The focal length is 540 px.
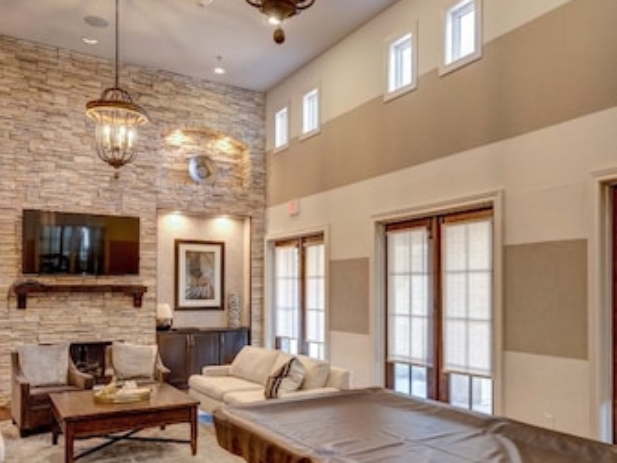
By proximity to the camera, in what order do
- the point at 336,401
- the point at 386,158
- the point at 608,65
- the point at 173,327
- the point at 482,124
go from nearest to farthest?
the point at 336,401, the point at 608,65, the point at 482,124, the point at 386,158, the point at 173,327

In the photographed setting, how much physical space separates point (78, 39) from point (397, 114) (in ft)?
13.9

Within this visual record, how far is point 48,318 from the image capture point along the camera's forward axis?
7051 mm

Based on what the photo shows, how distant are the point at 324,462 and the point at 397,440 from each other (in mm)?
491

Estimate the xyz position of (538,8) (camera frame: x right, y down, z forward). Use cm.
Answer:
(189, -181, 450)

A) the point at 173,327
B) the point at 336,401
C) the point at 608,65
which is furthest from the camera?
the point at 173,327

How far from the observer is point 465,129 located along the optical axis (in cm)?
514

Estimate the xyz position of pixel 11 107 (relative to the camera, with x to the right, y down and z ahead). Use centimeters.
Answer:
(-371, -153, 713)

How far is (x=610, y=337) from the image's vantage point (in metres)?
3.77

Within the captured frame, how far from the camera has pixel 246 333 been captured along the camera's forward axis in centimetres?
831

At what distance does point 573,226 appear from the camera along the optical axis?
4047 mm

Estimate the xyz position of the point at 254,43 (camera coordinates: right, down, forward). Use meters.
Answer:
(-0.68, -2.40, 7.23)

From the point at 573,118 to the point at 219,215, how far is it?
5641 mm

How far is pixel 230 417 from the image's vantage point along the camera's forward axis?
2899 mm

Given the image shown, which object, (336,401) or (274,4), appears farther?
(336,401)

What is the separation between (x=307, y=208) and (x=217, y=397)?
3.08m

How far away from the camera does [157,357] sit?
20.7ft

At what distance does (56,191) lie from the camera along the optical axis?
730cm

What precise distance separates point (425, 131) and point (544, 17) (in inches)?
60.9

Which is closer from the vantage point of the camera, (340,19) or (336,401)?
(336,401)

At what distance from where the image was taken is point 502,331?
4.54 meters

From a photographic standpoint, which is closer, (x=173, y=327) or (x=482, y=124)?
(x=482, y=124)

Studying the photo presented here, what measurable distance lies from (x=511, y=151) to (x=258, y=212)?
4.86 meters
